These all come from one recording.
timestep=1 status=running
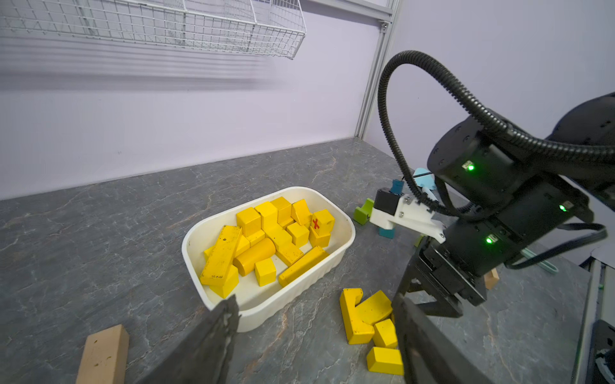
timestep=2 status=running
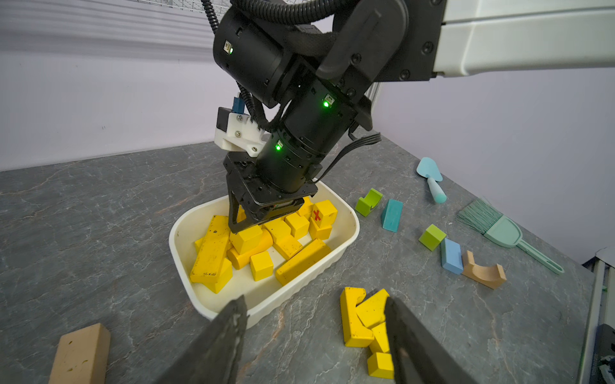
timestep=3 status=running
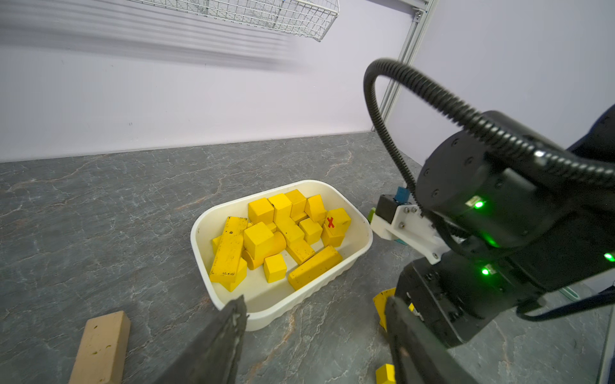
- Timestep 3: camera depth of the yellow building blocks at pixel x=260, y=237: 30 cm
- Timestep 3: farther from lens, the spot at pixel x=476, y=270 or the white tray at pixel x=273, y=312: the white tray at pixel x=273, y=312
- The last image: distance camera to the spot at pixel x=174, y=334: 24 cm
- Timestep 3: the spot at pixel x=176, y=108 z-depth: 49 cm
